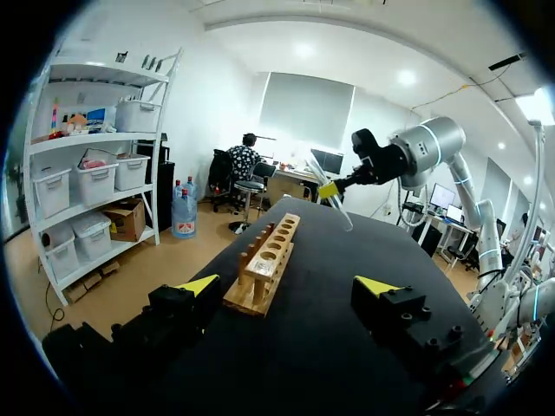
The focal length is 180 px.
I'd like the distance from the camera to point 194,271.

around 1268 mm

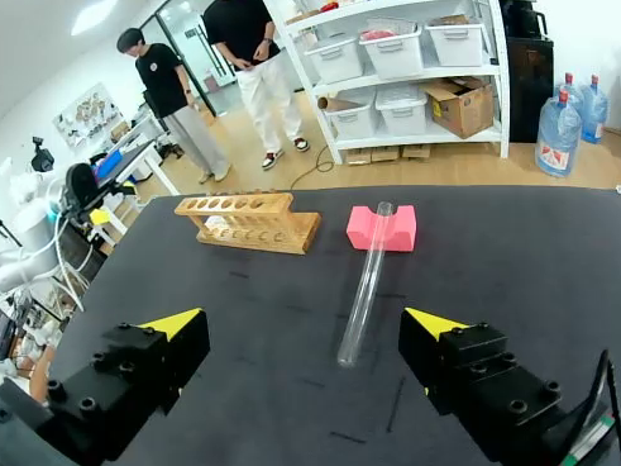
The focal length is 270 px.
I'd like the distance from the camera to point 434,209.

around 339 mm

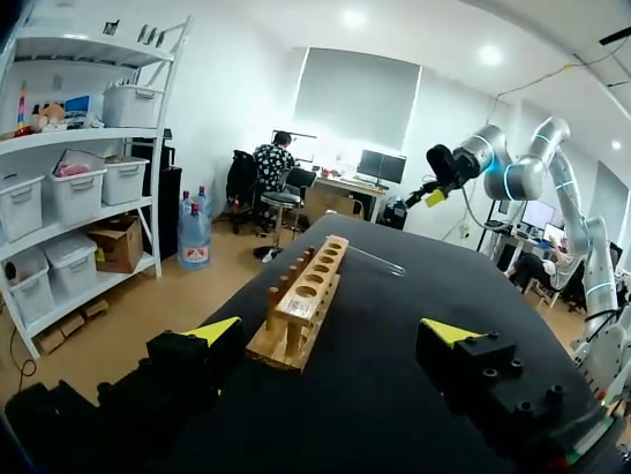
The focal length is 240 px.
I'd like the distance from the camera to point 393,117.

around 2557 mm

